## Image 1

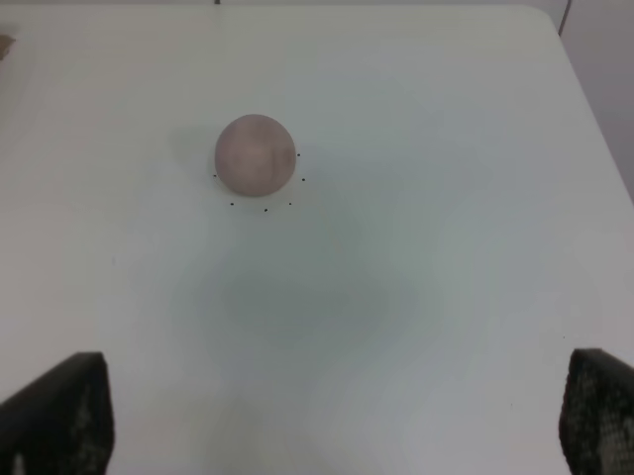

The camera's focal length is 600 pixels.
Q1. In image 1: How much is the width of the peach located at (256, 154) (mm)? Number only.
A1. 65

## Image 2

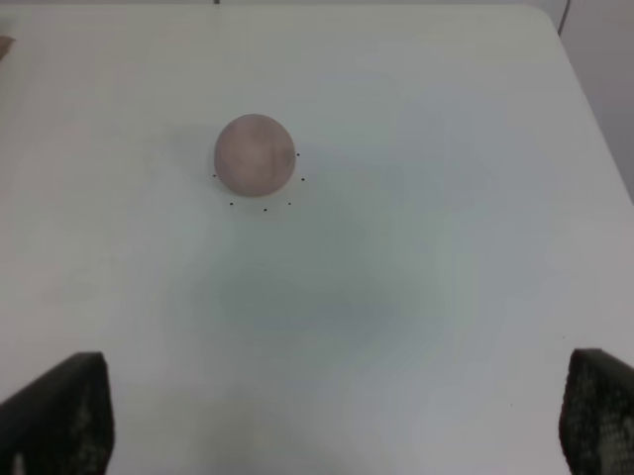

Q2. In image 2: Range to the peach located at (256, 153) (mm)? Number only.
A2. 468

